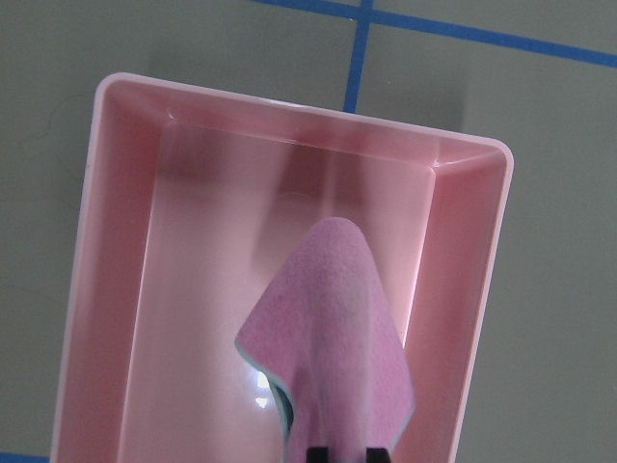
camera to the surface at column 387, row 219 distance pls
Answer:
~36.7 cm
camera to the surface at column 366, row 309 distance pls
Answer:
~18.3 cm
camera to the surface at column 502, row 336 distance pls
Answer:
~38.6 cm
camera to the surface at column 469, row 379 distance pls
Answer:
~28.4 cm
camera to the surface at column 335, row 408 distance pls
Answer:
~16.6 cm
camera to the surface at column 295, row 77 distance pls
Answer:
~35.5 cm
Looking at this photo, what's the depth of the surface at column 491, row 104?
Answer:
~36.7 cm
